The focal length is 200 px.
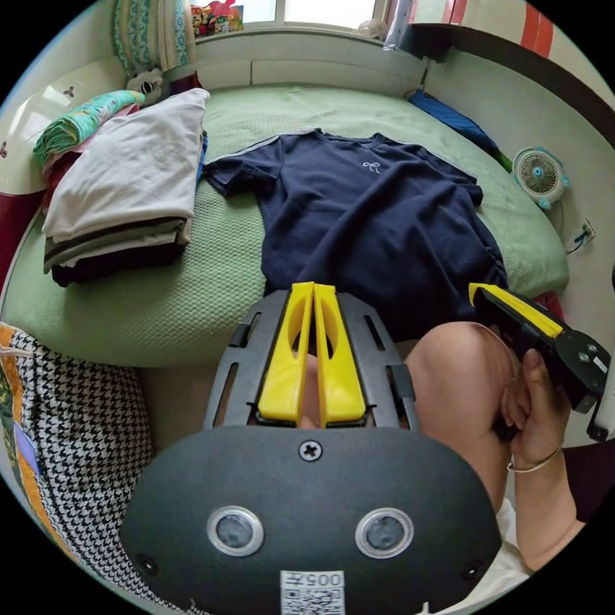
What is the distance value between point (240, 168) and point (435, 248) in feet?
1.17

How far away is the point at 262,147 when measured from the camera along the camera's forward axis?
366 mm

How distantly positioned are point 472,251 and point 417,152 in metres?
0.34

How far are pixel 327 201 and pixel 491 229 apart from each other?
1.323 ft

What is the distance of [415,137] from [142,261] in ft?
2.76

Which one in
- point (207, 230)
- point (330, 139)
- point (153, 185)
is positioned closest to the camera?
point (153, 185)

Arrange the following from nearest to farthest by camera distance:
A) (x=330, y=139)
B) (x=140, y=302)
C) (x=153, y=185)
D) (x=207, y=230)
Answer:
(x=153, y=185) < (x=140, y=302) < (x=207, y=230) < (x=330, y=139)

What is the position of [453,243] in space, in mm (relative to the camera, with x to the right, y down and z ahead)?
(251, -108, 282)

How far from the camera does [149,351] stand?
0.25 meters

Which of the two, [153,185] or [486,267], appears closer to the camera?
[153,185]

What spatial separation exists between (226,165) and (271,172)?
9.6 centimetres

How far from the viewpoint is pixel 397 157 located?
0.37 meters

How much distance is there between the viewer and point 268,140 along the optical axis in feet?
1.23

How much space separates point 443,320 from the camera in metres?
0.28

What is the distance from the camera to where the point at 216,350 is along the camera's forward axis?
261 millimetres

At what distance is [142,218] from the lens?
7.62 inches

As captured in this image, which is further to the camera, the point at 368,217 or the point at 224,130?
the point at 224,130

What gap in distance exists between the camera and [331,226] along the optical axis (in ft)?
0.93

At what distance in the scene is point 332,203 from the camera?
31.1 centimetres

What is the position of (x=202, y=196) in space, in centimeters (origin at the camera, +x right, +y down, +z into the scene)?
(-19.3, -19.8, 30.7)

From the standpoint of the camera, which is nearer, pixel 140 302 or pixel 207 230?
pixel 140 302

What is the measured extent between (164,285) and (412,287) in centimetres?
36.2

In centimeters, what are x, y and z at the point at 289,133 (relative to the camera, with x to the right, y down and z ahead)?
(-5.0, -42.6, 38.5)
